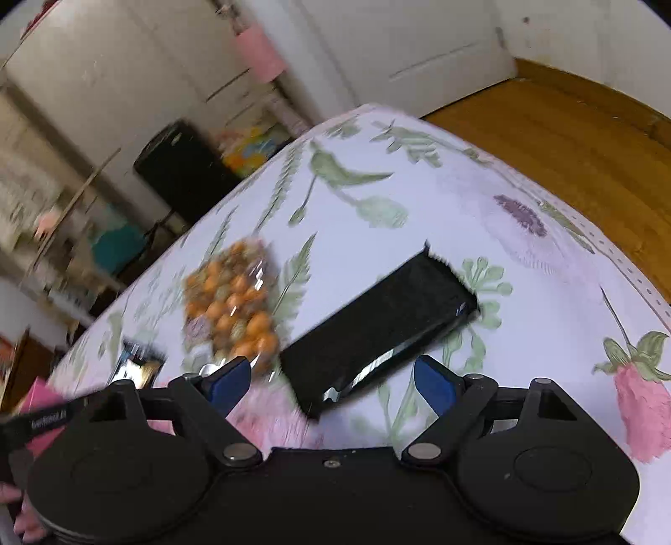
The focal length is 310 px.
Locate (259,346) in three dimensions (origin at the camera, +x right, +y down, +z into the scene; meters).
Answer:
(-0.052, 0.040, 0.215)

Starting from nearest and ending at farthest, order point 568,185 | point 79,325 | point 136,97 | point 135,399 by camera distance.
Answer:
point 135,399, point 568,185, point 136,97, point 79,325

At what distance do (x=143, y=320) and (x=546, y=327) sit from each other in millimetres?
442

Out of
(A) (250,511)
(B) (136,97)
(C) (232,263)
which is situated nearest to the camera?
(A) (250,511)

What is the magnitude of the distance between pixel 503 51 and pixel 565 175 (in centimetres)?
80.9

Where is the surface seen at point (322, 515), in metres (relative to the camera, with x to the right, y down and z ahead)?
(-0.002, 0.037, 0.041)

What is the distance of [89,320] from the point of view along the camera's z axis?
968 mm

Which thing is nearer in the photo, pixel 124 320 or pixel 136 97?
pixel 124 320

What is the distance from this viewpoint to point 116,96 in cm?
107.8

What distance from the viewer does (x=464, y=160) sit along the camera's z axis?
0.26 metres

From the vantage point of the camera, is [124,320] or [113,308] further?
[113,308]

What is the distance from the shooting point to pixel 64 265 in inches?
48.21

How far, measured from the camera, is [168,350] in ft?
0.98

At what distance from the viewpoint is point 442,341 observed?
0.17 metres

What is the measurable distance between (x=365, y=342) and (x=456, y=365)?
5.1cm

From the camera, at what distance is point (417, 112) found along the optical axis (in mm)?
1133

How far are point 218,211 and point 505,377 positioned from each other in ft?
1.38

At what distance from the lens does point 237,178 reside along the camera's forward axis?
60.46 inches

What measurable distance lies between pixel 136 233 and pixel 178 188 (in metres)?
0.37

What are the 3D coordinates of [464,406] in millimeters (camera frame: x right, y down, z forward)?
(35, 31, 74)

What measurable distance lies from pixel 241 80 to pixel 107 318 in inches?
57.77

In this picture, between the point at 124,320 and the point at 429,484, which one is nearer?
the point at 429,484

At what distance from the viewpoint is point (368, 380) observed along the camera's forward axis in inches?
6.11
